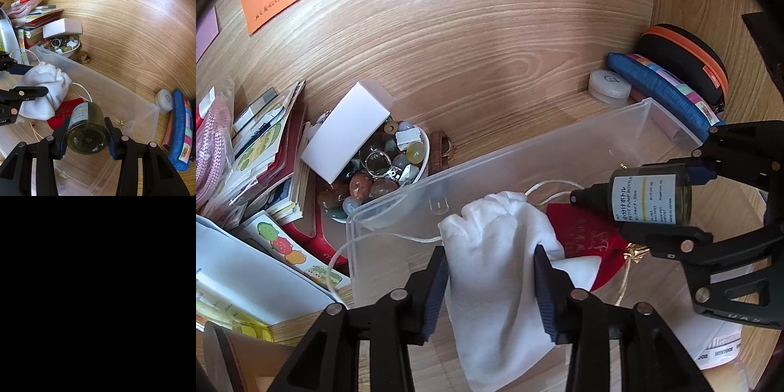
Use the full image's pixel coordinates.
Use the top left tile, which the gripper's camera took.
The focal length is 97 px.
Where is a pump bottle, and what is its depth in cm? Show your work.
Position in the image: (88, 125)
Endpoints: (65, 135), (105, 122)
Size in the image = sqrt((105 - 65)**2 + (135 - 122)**2) = 42 px
Real size ~ 3.8 cm
Distance from the camera = focal length * real size / size in the image = 97 * 3.8 / 42 = 8.8 cm
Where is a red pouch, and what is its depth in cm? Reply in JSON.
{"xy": [64, 112], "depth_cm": 16.1}
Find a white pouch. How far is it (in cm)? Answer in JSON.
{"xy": [57, 91], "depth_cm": 14.3}
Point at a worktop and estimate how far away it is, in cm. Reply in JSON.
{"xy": [135, 46], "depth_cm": 18.4}
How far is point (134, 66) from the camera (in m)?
0.221
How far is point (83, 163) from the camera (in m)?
0.131
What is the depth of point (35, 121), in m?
0.157
